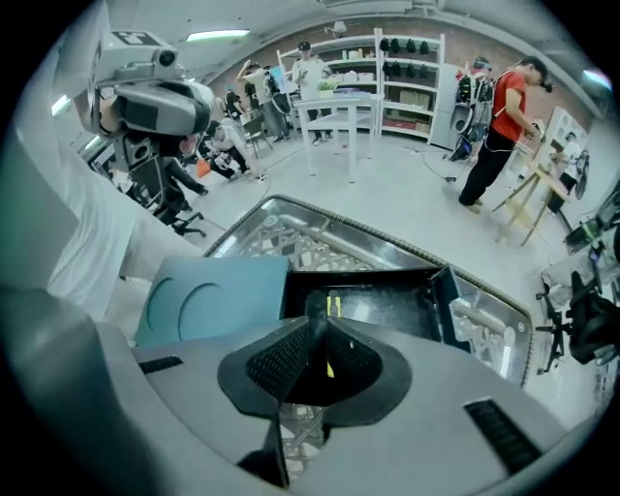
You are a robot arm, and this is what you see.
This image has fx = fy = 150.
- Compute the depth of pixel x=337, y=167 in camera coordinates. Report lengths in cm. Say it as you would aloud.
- One hundred sixty-eight centimetres
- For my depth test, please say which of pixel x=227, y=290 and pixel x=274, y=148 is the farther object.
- Pixel x=274, y=148
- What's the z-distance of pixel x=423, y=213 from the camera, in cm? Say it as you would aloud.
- One hundred seven centimetres
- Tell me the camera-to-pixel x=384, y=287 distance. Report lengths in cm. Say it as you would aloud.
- Eighteen centimetres
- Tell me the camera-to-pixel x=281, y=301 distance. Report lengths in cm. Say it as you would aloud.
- Twelve centimetres
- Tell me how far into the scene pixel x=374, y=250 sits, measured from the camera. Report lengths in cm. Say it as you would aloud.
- Twenty-three centimetres
